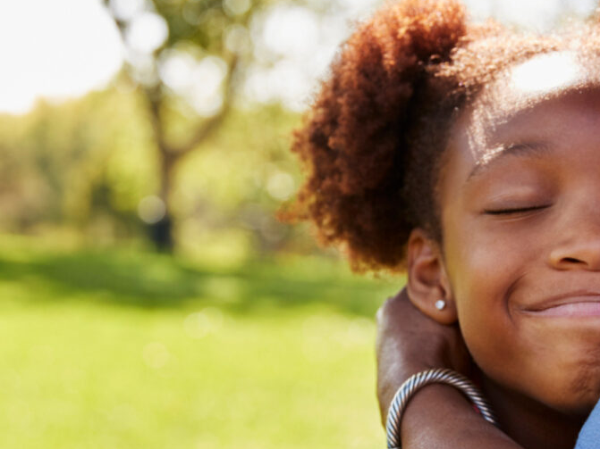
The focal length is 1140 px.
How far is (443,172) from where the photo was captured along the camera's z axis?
241 centimetres

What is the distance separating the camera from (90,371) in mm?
10377

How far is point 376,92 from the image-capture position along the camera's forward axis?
264 centimetres

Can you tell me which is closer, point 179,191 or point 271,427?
point 271,427

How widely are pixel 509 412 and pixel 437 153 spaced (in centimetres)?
59

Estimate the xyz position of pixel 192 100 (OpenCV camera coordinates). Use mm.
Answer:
(-2482, -2900, 26647)

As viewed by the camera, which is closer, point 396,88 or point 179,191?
point 396,88

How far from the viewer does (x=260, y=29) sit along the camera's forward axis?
25554 millimetres

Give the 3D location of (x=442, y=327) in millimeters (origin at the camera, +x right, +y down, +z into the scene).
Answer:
(289, 208, 2313)

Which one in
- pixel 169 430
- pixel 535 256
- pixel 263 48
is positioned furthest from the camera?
pixel 263 48

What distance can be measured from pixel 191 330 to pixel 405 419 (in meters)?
11.0

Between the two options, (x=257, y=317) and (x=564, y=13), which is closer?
(x=564, y=13)

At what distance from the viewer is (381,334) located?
2.32m

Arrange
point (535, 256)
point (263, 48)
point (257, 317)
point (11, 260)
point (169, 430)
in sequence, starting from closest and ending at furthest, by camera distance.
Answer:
point (535, 256) → point (169, 430) → point (257, 317) → point (11, 260) → point (263, 48)

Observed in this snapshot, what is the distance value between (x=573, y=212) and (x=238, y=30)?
2267cm

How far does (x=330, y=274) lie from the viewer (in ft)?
72.1

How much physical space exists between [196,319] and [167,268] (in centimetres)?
553

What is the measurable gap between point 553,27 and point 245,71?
23703 mm

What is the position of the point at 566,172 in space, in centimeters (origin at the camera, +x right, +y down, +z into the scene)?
(49, -9, 205)

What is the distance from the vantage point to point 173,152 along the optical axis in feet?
80.9

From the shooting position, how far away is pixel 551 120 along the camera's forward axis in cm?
211

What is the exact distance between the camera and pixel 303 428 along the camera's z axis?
28.2 ft

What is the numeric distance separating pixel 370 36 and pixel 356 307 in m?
13.0
